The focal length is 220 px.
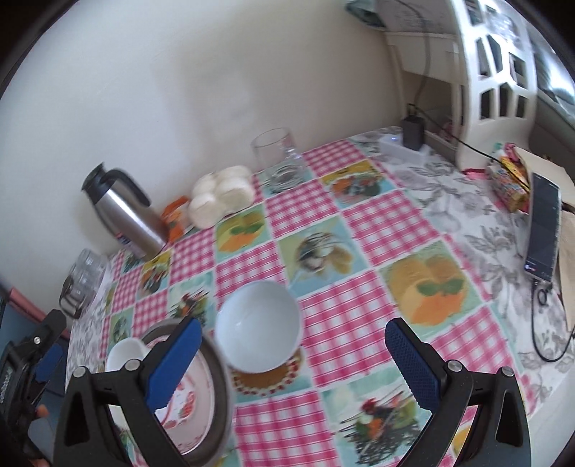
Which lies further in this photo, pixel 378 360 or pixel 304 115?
pixel 304 115

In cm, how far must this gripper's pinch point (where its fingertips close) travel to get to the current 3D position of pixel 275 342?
14.5

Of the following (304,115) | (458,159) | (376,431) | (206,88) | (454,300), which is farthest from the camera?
(304,115)

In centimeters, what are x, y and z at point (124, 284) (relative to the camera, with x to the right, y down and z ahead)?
(-46.3, 8.6, 47.7)

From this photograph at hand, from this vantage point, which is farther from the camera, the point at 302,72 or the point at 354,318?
the point at 302,72

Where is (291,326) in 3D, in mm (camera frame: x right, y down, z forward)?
(-1, 86, 249)

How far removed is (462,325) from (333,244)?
226 millimetres

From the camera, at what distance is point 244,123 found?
0.475 m

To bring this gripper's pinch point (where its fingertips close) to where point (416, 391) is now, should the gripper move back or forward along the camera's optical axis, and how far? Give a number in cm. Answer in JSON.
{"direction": "back", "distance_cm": 6.1}

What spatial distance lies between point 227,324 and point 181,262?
0.241 metres

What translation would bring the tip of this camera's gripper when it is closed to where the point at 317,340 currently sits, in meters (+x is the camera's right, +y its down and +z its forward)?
(0.032, 0.073, 0.133)

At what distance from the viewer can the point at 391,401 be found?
0.189m

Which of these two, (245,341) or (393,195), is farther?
(393,195)

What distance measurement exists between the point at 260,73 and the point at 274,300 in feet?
1.630

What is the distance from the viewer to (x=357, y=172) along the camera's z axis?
0.420 m

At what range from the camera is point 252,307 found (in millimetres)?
284

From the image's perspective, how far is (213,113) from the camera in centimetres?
43.6

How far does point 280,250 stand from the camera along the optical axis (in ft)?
1.204

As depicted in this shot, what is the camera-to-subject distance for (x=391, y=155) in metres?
0.419

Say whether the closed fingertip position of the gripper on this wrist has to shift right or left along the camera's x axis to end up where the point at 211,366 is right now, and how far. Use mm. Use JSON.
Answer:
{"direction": "left", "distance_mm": 99}

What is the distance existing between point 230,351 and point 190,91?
0.544 m

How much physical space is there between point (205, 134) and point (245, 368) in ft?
1.720

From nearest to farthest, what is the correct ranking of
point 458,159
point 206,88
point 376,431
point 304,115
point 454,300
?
1. point 376,431
2. point 454,300
3. point 458,159
4. point 206,88
5. point 304,115

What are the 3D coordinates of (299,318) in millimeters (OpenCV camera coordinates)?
(9, 71, 235)

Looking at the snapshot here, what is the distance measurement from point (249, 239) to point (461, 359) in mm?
387

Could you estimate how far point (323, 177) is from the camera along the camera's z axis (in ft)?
1.465

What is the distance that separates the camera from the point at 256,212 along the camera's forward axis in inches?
17.48
